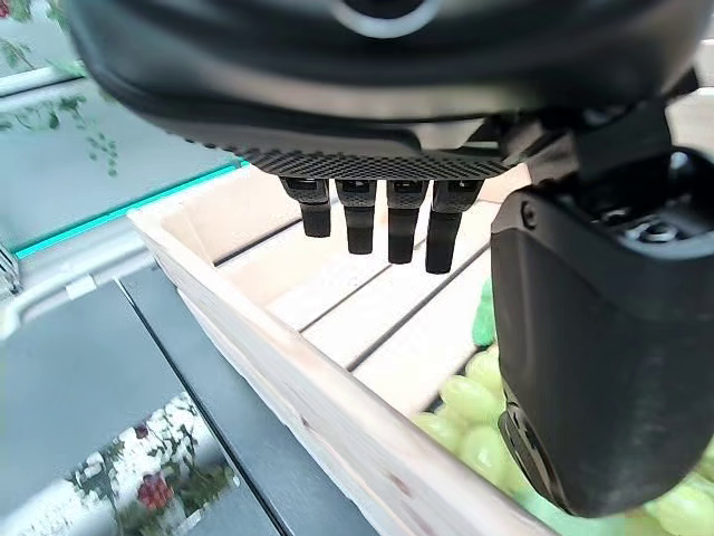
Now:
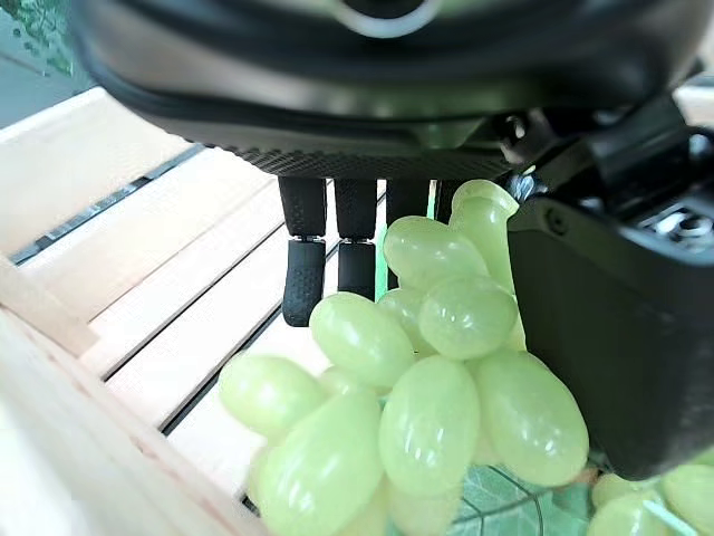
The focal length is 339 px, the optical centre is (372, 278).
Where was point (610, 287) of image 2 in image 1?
on the gripper
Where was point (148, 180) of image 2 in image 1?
hidden
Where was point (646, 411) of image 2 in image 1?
on the gripper
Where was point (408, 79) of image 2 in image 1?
on the gripper
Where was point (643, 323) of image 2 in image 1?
on the gripper
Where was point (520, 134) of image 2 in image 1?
on the gripper
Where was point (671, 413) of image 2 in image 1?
on the gripper
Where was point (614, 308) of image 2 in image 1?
on the gripper
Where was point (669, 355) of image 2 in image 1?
on the gripper
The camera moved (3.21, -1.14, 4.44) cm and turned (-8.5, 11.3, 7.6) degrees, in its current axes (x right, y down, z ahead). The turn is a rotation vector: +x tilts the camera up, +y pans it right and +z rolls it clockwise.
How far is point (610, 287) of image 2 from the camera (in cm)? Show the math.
Match in image 1: it moves with the camera, so can't triangulate
Depth ≈ 5.7 cm
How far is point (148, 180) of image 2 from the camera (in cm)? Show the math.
Match in image 1: hidden, so can't triangulate
Depth ≈ 26.0 cm
